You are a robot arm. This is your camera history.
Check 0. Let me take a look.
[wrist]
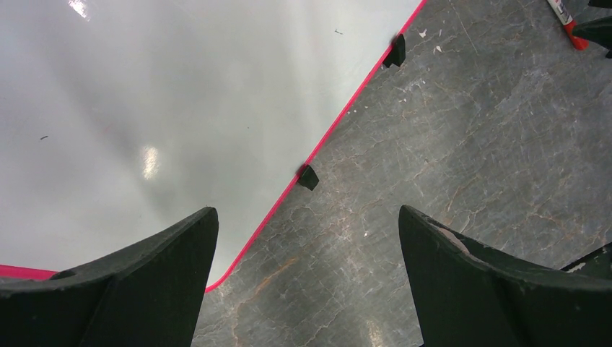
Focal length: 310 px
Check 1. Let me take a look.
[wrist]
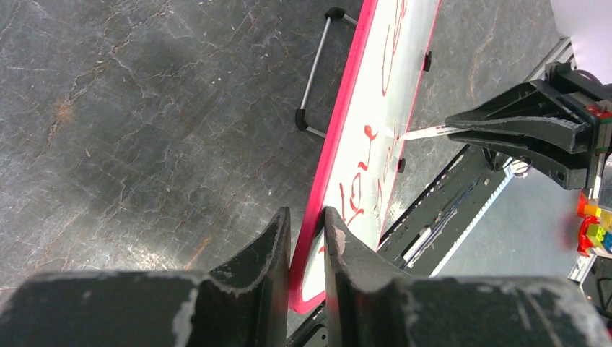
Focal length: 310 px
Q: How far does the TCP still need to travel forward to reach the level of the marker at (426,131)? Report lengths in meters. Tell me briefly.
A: Something like 0.166 meters.
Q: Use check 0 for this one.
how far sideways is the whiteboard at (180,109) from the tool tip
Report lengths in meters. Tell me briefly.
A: 0.074 meters left to line up with the whiteboard at (180,109).
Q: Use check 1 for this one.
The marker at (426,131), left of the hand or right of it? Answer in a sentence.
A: For the marker at (426,131), it's right.
